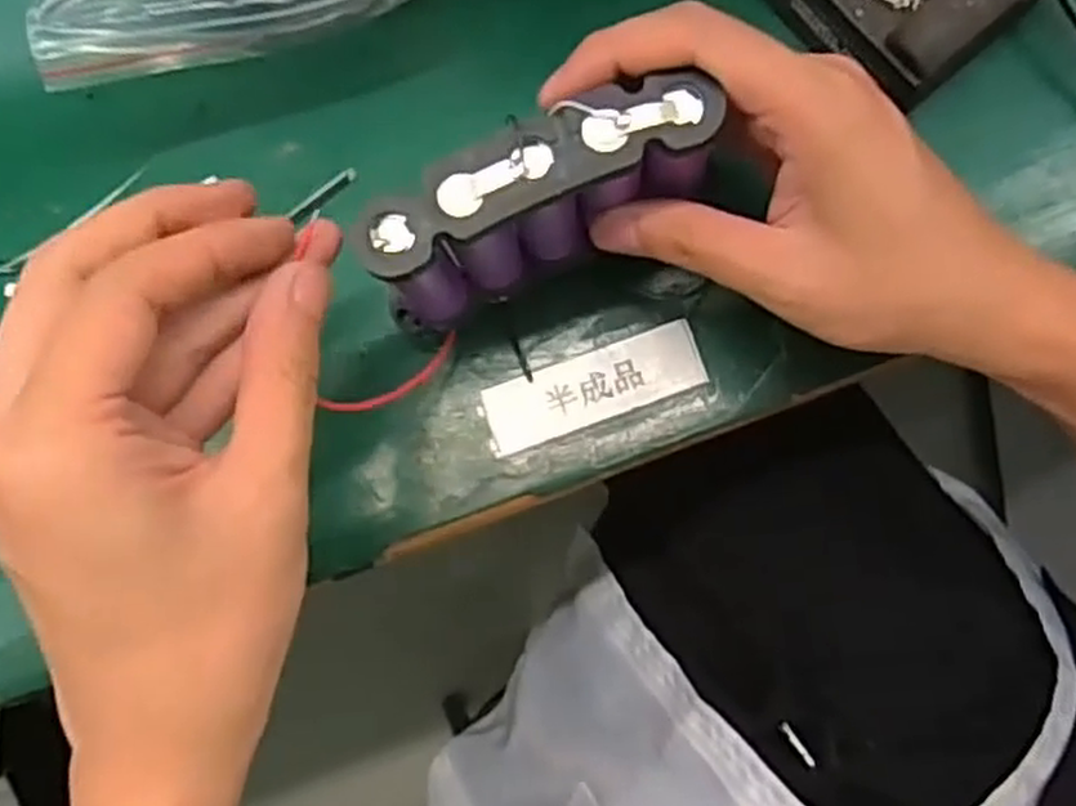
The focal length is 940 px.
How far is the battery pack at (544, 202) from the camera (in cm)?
29.6
